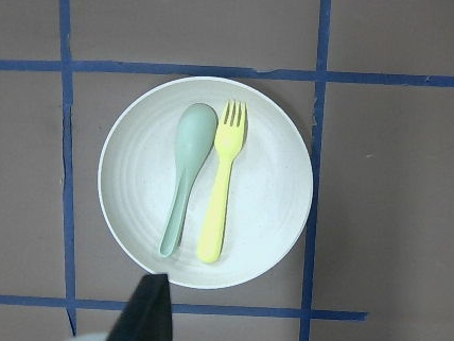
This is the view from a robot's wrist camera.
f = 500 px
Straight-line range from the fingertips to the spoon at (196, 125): 32 centimeters.
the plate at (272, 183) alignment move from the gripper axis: Left by 3 centimeters, down by 4 centimeters.
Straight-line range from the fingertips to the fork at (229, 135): 31 centimeters.
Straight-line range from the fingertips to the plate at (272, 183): 32 centimeters.
